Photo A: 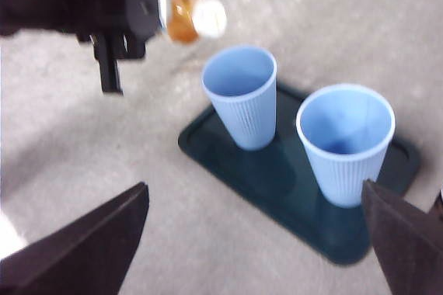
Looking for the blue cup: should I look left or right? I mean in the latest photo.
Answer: right
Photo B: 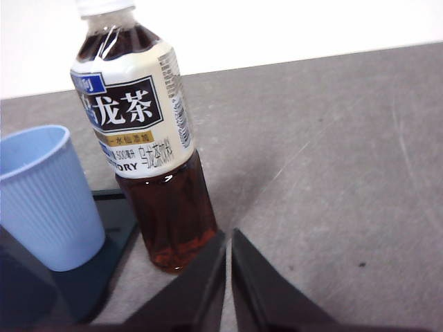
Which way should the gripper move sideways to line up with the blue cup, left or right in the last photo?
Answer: left
